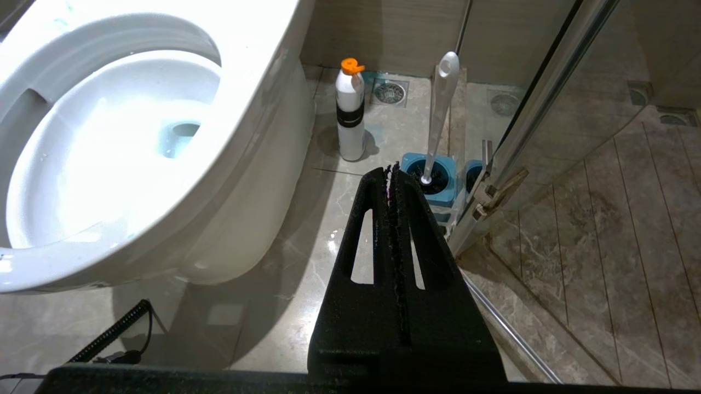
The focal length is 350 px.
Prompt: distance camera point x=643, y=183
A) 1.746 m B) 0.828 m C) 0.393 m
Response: B

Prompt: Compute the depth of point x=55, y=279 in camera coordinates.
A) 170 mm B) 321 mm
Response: B

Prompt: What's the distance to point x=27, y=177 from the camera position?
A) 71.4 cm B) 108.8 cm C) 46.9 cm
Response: C

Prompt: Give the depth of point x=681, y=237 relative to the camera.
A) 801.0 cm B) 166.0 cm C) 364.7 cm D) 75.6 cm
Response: D

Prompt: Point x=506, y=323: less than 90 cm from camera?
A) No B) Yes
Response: B

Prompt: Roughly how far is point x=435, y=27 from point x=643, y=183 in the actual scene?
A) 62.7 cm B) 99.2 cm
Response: A

